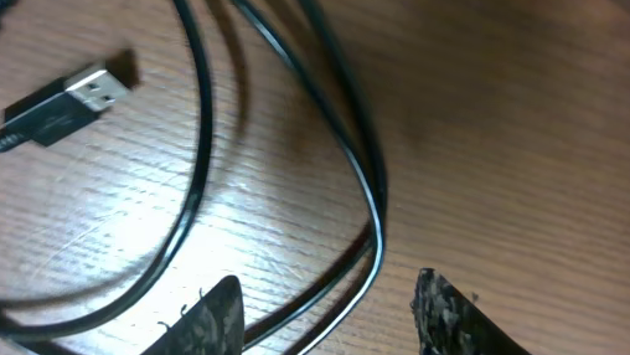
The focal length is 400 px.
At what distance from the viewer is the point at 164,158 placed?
5.17 inches

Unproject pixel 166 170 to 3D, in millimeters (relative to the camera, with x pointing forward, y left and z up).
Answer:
(132, 48, 2)

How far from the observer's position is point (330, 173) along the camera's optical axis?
0.447 feet

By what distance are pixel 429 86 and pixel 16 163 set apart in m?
0.14

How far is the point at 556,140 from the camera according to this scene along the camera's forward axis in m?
0.14

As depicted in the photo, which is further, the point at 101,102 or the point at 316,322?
the point at 316,322

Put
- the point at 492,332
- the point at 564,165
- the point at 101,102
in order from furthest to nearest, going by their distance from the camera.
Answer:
the point at 564,165 > the point at 101,102 > the point at 492,332

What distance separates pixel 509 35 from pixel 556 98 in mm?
28

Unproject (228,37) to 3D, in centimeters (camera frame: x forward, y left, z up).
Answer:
(12.4, 2.7, 4.3)

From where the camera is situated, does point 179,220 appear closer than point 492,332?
No

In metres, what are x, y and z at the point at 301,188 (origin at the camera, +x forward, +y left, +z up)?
(0.137, 0.004, -0.003)

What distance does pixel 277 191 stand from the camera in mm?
137

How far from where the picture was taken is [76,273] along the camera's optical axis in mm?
138

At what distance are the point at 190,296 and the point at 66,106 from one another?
0.07 metres

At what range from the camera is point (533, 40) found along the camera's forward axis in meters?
0.13

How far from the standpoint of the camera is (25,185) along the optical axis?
130 mm

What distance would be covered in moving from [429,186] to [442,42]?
48mm

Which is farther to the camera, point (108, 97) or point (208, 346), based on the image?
point (108, 97)

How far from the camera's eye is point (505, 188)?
0.14 metres

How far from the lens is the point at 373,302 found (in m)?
0.15

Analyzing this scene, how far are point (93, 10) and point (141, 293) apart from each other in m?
0.09

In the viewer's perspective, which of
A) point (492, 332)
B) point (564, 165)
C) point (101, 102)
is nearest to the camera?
point (492, 332)

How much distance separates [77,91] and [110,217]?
0.140ft
